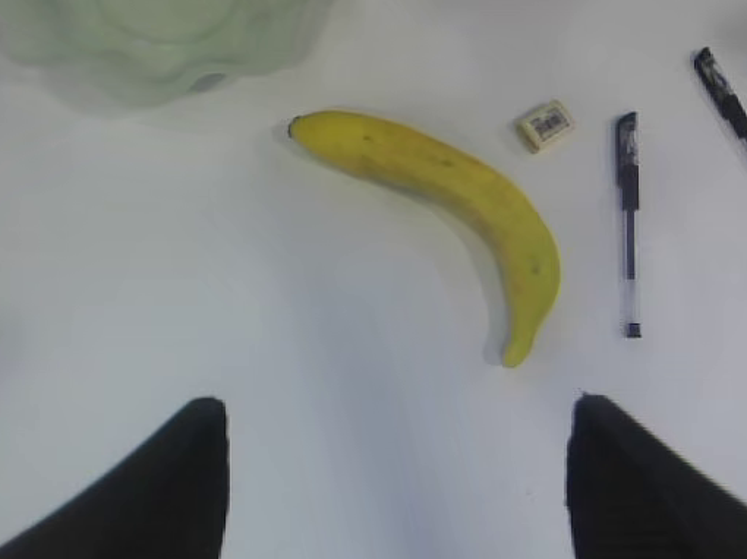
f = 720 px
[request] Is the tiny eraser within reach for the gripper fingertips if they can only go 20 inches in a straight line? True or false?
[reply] True.
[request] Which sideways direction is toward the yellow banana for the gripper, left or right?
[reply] Right.
